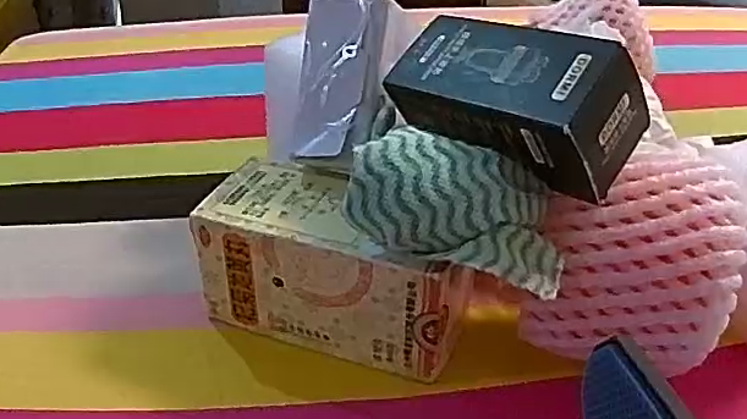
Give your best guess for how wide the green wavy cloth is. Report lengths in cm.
About 3.8 cm.
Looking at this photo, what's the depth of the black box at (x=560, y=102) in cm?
About 22.6 cm.
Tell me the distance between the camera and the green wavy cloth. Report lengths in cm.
About 23.5 cm.
